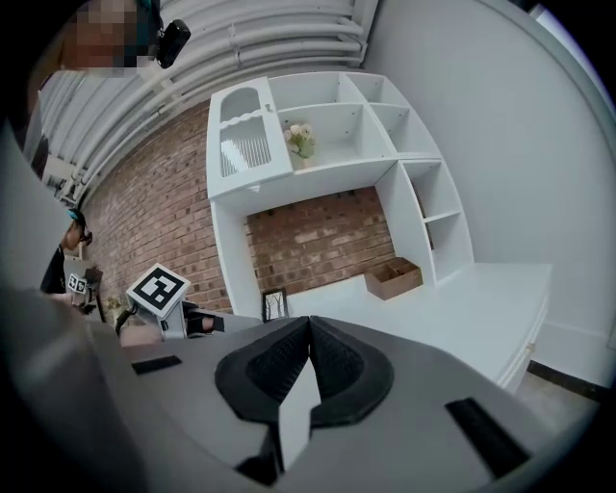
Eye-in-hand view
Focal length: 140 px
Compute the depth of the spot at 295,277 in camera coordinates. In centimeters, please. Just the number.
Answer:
73.9
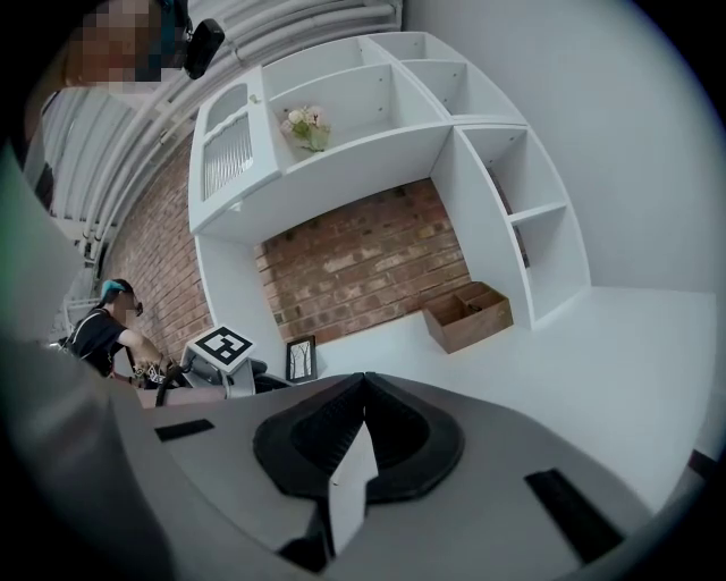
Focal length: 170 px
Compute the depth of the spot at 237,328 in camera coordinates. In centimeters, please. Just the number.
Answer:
39.9
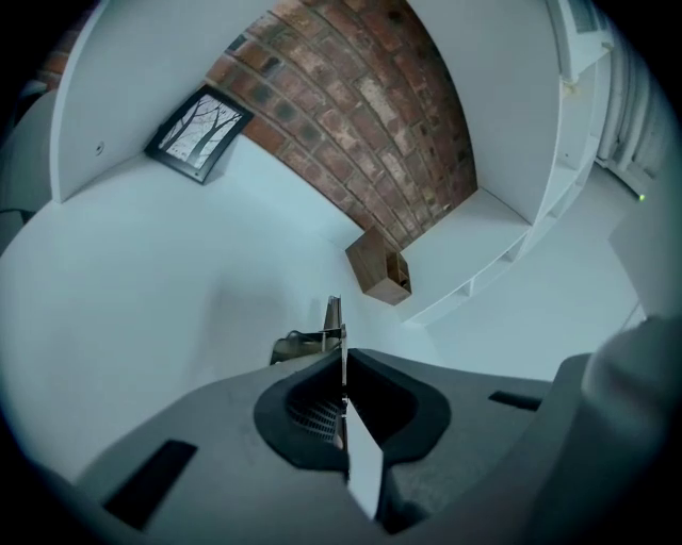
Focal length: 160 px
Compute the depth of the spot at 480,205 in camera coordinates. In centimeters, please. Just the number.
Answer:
42.0
